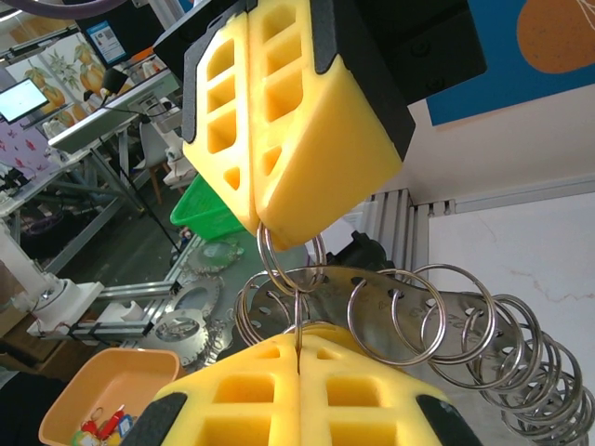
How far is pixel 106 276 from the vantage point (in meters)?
3.015

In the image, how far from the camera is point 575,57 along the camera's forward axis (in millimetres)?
536

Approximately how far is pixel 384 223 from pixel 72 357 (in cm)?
222.0

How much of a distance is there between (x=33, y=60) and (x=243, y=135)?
4673 mm

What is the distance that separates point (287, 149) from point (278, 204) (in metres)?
0.012

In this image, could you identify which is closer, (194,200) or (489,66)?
(489,66)

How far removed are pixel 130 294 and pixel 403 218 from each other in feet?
2.196

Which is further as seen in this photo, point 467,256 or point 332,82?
point 467,256

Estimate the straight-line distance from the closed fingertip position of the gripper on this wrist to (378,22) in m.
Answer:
0.104

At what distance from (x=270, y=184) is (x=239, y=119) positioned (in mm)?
24

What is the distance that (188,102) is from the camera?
107 mm

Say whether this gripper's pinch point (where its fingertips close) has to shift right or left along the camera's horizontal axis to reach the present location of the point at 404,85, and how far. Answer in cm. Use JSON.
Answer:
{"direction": "right", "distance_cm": 3.8}

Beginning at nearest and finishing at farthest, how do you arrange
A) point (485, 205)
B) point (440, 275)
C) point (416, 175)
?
point (440, 275)
point (485, 205)
point (416, 175)

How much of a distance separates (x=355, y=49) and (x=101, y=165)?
3.945 metres

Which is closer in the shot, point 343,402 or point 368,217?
point 343,402

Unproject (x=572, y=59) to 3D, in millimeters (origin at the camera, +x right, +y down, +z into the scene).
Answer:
(411, -244, 539)

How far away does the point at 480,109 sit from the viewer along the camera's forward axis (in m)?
0.617

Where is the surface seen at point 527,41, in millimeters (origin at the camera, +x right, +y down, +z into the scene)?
(343, -269, 535)

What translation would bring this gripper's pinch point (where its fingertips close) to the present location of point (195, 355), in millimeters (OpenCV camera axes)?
(-177, 200, 547)

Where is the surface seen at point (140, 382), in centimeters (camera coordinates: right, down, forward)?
(-28.0, 28.8, 65.6)

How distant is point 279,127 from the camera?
79 millimetres

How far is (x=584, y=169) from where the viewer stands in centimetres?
64.9

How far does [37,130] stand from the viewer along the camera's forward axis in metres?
3.339

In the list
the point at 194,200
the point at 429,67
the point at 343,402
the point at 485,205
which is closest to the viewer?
the point at 343,402

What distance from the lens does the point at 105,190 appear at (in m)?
3.629

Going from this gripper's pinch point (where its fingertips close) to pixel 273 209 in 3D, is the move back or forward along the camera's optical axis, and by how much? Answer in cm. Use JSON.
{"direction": "back", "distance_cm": 1.7}

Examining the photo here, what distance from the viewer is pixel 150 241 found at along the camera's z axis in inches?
125.26
